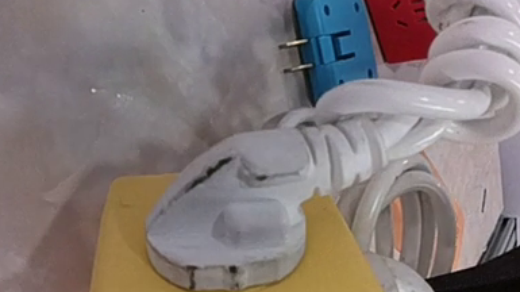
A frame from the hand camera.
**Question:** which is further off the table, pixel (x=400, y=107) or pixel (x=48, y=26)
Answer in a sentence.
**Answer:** It's pixel (x=400, y=107).

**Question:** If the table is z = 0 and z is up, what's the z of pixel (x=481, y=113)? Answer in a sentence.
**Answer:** Its height is 11.7 cm.

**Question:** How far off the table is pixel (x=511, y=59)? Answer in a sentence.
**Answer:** Its height is 12.5 cm.

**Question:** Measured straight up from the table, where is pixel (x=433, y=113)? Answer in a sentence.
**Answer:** Its height is 10.9 cm.

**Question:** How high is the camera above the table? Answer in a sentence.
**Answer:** The camera is at 14.5 cm.

